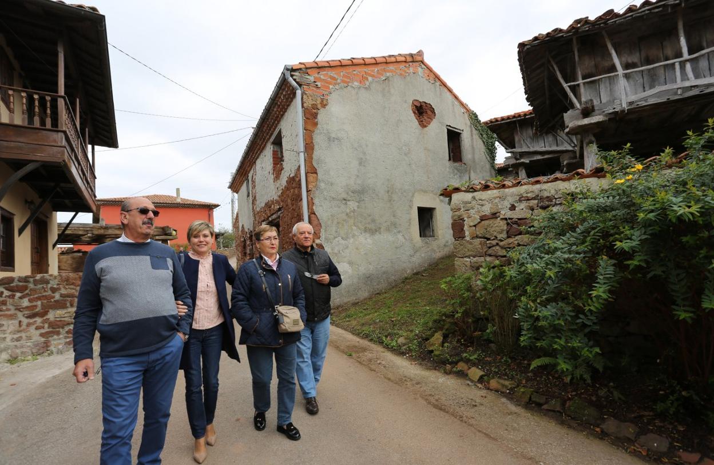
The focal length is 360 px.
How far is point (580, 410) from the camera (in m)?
3.096
